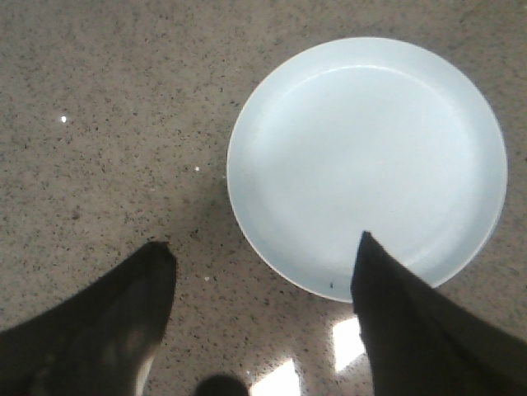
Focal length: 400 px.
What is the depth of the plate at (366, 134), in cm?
27.1
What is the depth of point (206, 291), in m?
0.284
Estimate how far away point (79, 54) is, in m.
0.332
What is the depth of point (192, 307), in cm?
28.3
